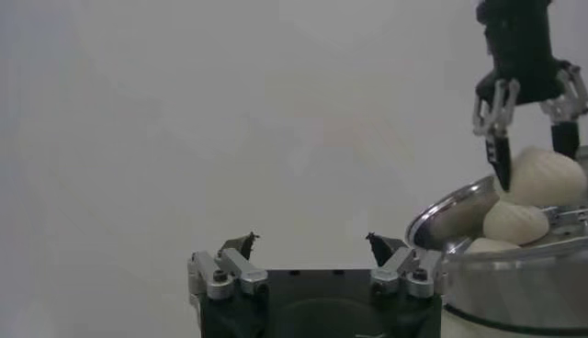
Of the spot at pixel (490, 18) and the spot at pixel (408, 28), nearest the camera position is the spot at pixel (490, 18).
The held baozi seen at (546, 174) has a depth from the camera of 28 centimetres.
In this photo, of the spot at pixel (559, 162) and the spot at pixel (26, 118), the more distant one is the spot at pixel (26, 118).
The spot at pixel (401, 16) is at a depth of 64 centimetres.
